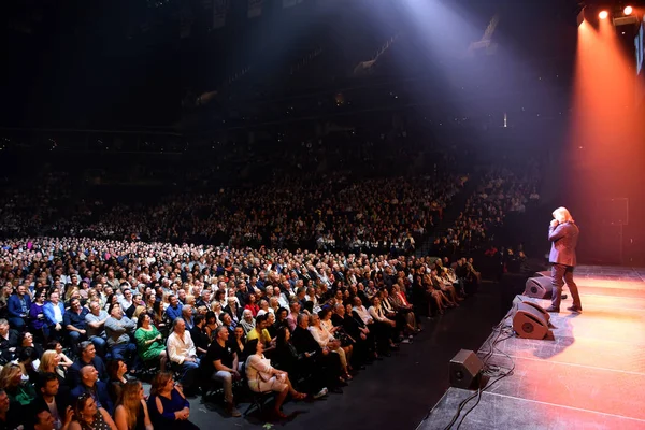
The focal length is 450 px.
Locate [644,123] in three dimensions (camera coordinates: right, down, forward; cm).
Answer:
(726, -207, 1020)

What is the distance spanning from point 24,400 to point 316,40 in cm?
3040

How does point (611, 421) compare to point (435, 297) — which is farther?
point (435, 297)

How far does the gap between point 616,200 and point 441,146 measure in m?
14.6

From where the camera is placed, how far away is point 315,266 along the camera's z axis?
12234 millimetres

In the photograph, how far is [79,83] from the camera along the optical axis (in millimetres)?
31859

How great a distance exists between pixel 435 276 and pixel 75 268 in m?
8.92

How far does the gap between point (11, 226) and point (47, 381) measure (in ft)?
84.7

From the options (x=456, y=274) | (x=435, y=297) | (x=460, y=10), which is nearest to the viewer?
(x=435, y=297)

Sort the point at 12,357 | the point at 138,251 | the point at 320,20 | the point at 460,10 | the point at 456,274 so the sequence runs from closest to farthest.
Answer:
the point at 12,357, the point at 456,274, the point at 138,251, the point at 460,10, the point at 320,20

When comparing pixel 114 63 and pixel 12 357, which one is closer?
pixel 12 357

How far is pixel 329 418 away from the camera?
481 centimetres

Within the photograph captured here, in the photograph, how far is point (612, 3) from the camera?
27.8 ft

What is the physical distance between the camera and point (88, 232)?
23.7 metres

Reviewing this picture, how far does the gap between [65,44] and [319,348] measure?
102ft

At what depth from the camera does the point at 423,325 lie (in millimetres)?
9047

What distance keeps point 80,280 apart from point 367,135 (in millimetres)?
22040

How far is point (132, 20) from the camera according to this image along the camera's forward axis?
2714 cm

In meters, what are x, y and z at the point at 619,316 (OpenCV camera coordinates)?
(3.66, 1.25, 5.57)

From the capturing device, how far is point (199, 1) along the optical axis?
24.6 metres

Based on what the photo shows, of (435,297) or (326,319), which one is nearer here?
(326,319)

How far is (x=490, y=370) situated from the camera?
4059 millimetres

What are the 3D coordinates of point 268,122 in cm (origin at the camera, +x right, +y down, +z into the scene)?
(-384, -659, 3203)
